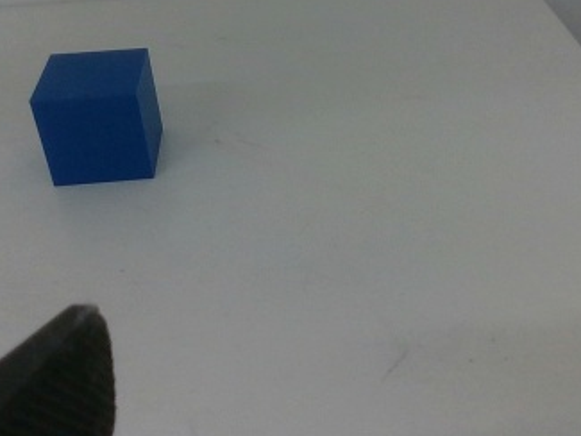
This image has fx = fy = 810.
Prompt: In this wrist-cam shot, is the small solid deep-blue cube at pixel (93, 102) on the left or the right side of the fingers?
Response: Left

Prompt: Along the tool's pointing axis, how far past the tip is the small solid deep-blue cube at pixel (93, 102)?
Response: 269 mm

